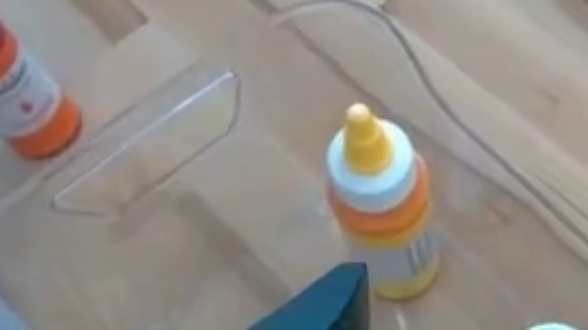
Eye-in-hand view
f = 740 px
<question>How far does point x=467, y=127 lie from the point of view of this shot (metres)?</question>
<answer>0.340 metres</answer>
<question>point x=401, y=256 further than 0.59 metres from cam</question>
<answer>no</answer>
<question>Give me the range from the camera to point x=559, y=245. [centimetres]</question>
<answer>30.3 centimetres</answer>
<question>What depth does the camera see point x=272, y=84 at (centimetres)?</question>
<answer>37.6 centimetres</answer>
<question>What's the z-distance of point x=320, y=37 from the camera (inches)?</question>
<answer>15.1 inches</answer>
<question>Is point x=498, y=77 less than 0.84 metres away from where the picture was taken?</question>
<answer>yes</answer>
